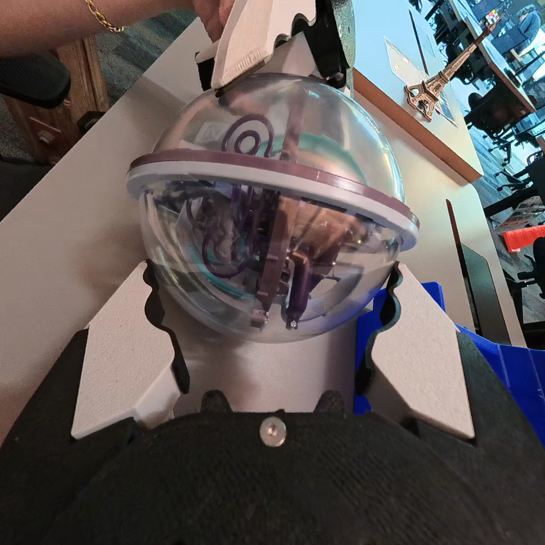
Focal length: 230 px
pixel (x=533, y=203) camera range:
74 inches
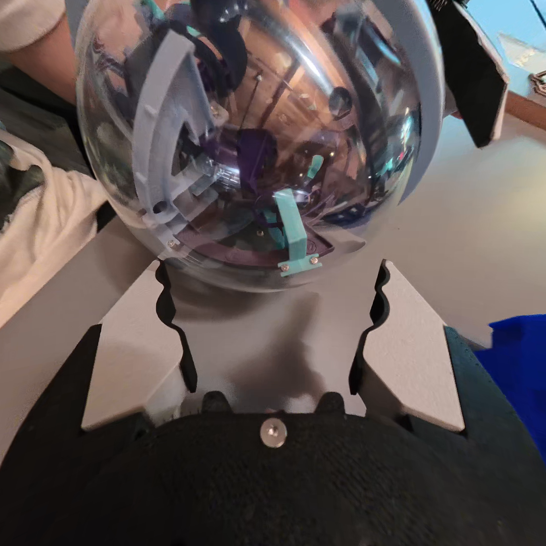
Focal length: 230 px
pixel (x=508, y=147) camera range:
15 inches
